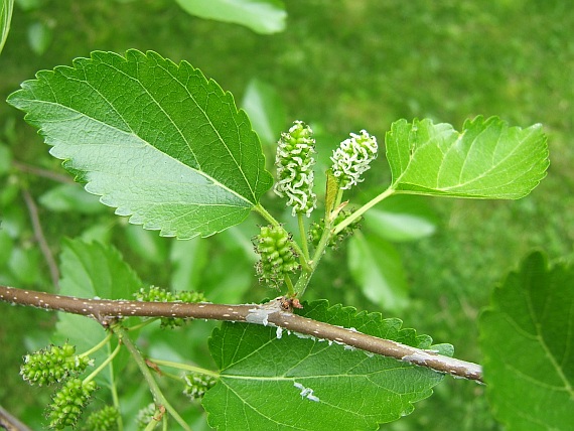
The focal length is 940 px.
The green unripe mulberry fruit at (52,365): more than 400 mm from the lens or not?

no

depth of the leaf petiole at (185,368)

Its depth is about 25.1 cm.

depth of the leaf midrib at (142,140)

23.9 cm, roughly.

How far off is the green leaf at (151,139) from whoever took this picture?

The depth is 23.9 cm.

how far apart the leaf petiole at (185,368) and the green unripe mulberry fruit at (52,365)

~3.5 cm

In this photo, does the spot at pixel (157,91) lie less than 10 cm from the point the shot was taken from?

no

